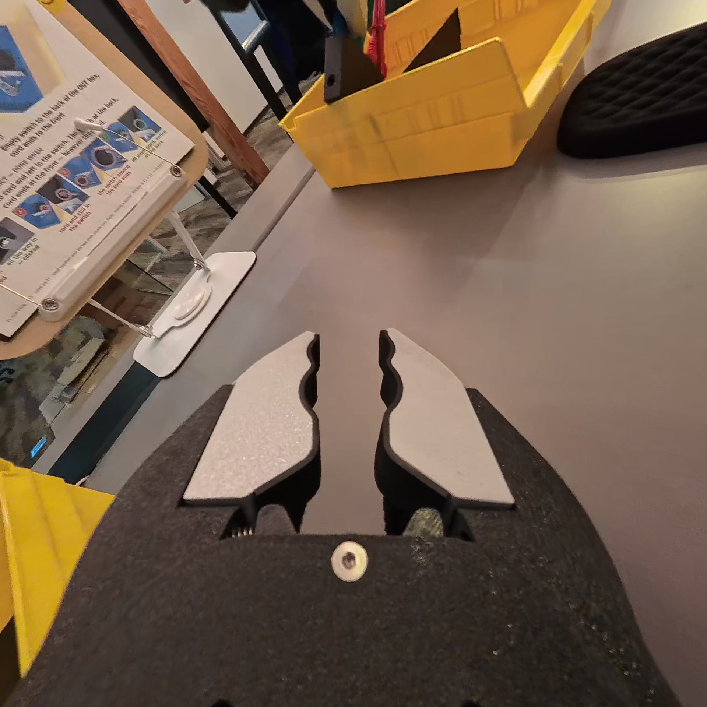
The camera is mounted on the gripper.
Guess how far the surface at column 349, row 543 is from the lens. 5.2 cm
Which sits in front relative to the camera, the surface at column 521, row 121 or the surface at column 348, row 552? the surface at column 348, row 552
Can you tell how far the surface at column 520, row 507 is from the camera? 6.2 cm
